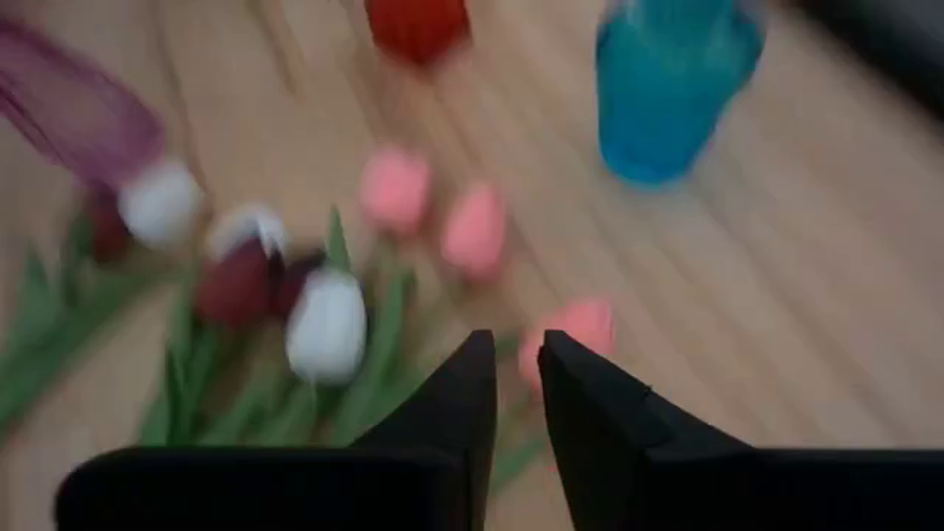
Input: To get the blue vase located at (x=680, y=46) onto the dark maroon tulip located at (x=233, y=289), is the required image direction down or up?
Output: Down
Input: Horizontally in the image, which side of the gripper is the dark maroon tulip located at (x=233, y=289) on?
Output: Left
Input: Say whether the red vase located at (x=418, y=27) appears up or down from the dark maroon tulip located at (x=233, y=289) in the image.
Output: Up
Input: Seen from the wrist camera, is moving the blue vase located at (x=680, y=46) toward the dark maroon tulip located at (x=233, y=289) a move to the right or to the left?
Output: Left
Input: Lateral avoidance of the red vase located at (x=418, y=27): which direction should the gripper move?
Output: Right
Input: With the camera as the reference point, is the blue vase located at (x=680, y=46) farther or closer than the red vase located at (x=418, y=27)?
Output: Closer
Input: Will the fingertips go beyond the dark maroon tulip located at (x=233, y=289) if the gripper is pushed forward 5 cm? Reply YES or NO.
Output: NO
